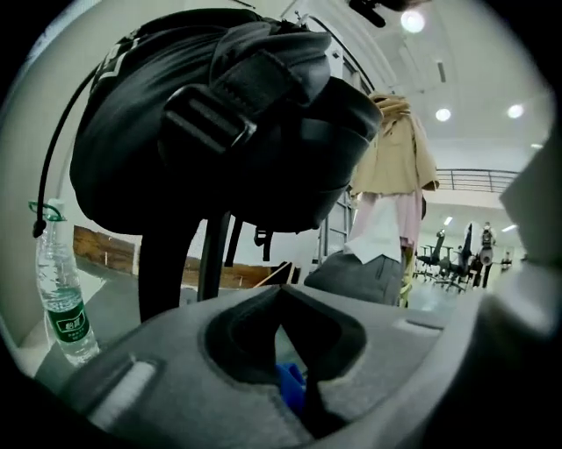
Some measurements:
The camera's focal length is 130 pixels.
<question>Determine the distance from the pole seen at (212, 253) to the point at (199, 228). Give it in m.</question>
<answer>About 0.529m.</answer>
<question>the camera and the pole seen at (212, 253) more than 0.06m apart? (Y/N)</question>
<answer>Y</answer>
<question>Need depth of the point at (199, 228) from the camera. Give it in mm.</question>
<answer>Its depth is about 562mm.</answer>
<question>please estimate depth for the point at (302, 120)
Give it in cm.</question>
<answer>The depth is 13.1cm.</answer>
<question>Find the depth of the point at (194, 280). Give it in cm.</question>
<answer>I'd estimate 53.9cm.</answer>
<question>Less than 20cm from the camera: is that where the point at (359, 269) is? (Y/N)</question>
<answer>N</answer>
